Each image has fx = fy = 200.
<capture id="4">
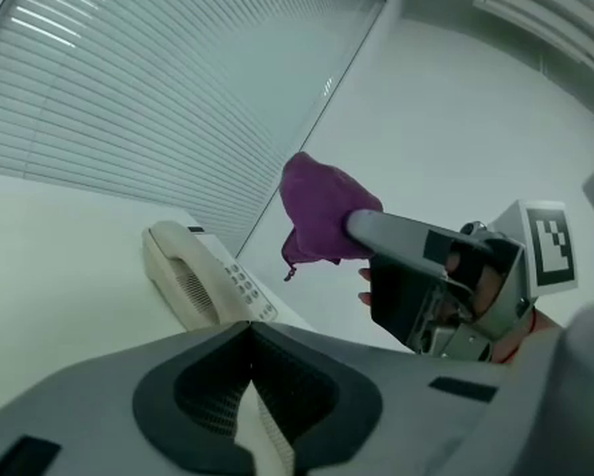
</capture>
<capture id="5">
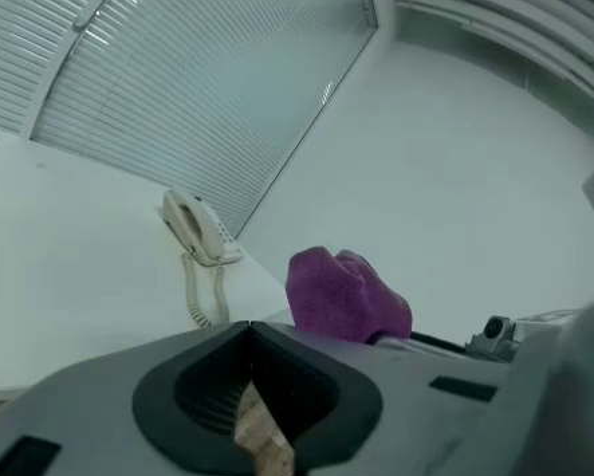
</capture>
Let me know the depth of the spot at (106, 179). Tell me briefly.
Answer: I'd say 39.5 cm.
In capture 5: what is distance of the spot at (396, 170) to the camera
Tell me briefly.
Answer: Around 106.0 cm.
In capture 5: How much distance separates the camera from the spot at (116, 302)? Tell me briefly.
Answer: About 19.6 cm.
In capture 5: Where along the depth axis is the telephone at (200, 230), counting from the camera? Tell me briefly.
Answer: Estimated at 41.0 cm.
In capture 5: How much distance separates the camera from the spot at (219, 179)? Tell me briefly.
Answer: Close to 87.3 cm.
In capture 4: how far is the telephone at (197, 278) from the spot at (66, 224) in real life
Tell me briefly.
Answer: It comes to 27.5 cm.
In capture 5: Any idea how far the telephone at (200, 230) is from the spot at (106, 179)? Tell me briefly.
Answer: About 34.8 cm, straight-line.
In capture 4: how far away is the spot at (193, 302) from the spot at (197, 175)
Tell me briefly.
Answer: It comes to 48.8 cm.
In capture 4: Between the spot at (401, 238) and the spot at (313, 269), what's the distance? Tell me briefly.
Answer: My estimate is 88.7 cm.
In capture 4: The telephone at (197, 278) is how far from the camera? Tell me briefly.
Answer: 23.1 cm from the camera.
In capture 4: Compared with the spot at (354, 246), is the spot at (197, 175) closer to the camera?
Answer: No
